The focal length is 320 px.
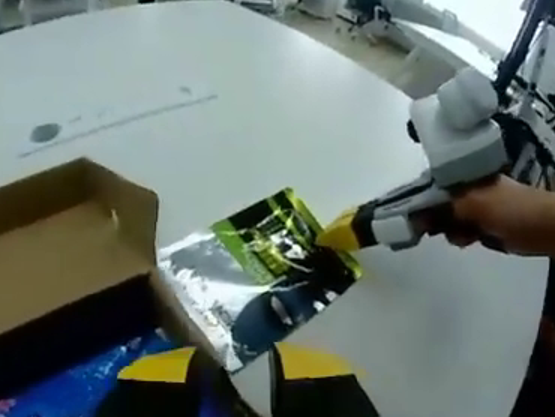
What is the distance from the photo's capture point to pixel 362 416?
2.62 inches

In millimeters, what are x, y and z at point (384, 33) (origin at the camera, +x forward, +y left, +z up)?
(3999, -1674, 2529)

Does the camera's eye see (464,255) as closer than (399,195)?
No

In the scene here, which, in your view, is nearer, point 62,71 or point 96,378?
point 96,378

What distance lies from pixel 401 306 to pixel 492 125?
0.187 metres

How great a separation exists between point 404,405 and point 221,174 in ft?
0.954

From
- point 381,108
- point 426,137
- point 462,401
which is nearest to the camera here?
point 426,137

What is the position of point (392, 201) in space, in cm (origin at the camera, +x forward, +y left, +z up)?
(26.0, -9.9, 0.6)

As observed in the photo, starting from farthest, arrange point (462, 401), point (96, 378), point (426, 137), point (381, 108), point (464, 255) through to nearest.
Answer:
point (381, 108) > point (464, 255) > point (462, 401) > point (426, 137) > point (96, 378)

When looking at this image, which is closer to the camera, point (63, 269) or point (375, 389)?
point (63, 269)

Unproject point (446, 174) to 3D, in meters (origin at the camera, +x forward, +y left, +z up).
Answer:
(0.201, -0.120, 0.023)

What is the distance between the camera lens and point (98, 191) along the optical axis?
23.4 cm

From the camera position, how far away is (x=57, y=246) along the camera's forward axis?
0.177 m

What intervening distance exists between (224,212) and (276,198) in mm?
58

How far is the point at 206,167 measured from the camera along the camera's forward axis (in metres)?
0.338

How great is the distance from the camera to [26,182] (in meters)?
0.206

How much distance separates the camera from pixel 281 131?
16.52 inches

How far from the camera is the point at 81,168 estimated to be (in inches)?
9.41

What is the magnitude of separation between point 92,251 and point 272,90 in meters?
0.407

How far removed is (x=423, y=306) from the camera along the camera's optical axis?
0.290 metres

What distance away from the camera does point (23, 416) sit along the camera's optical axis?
0.101 meters

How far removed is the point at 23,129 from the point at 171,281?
0.974 feet

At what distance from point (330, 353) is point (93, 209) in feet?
0.741
